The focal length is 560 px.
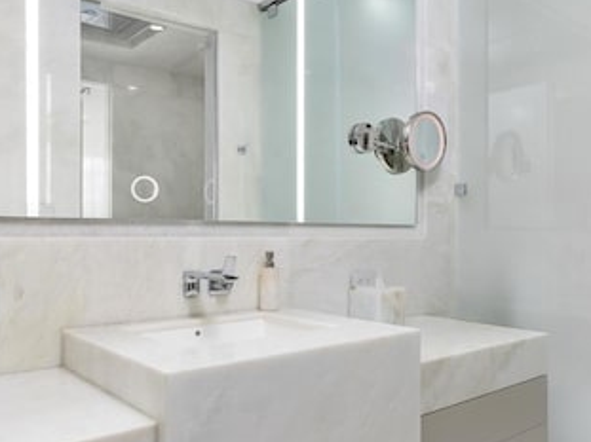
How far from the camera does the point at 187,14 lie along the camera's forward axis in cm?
165

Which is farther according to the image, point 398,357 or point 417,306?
point 417,306

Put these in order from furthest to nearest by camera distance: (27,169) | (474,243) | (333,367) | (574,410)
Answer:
(474,243), (574,410), (27,169), (333,367)

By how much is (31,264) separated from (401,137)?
135 centimetres

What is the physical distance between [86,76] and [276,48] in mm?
646

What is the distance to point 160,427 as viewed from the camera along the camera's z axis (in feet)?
3.03

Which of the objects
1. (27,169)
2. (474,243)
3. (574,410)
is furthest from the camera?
(474,243)

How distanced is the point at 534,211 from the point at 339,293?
2.66ft

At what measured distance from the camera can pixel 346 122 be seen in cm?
204

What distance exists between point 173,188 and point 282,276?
444 mm

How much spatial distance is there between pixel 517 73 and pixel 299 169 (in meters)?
0.95

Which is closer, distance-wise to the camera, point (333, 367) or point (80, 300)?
point (333, 367)

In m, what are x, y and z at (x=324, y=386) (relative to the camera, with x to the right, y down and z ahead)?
(0.06, 0.33, 1.10)

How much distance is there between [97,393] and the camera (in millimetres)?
1121

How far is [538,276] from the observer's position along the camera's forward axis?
2.02 meters

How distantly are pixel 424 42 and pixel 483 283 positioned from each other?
993 mm

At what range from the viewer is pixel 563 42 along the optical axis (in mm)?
1961

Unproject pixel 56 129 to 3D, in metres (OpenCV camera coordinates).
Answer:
(-0.57, -0.22, 1.39)

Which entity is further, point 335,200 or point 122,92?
point 335,200

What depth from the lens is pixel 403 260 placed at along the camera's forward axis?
212 cm

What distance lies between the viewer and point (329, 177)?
76.8 inches

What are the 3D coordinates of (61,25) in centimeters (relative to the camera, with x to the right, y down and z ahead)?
(-56, -47, 141)

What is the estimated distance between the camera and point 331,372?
112 centimetres
